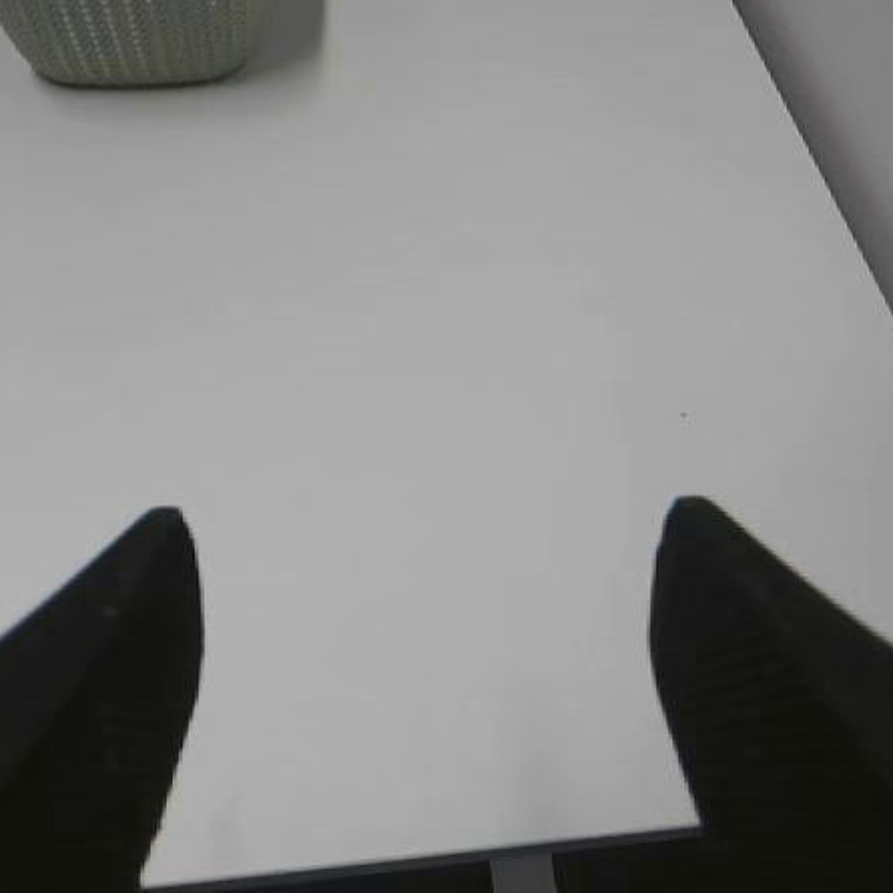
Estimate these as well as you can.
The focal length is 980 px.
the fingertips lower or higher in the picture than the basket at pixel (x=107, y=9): Lower.
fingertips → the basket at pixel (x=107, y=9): 17.4 inches.
